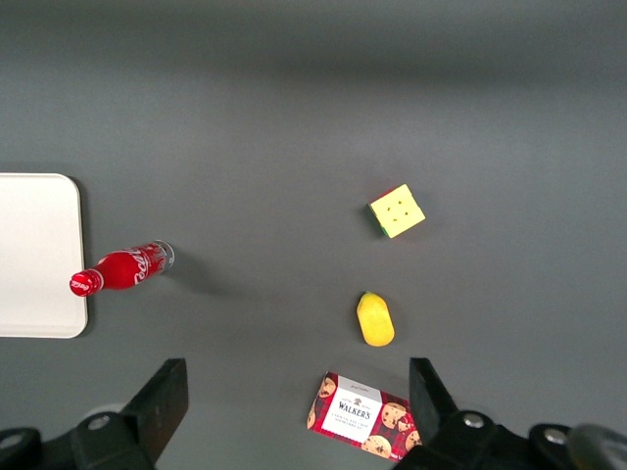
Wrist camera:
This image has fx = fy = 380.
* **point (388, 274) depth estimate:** 59.4 cm.
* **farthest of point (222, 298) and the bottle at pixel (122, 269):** Point (222, 298).
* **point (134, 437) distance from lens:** 10.1 cm.
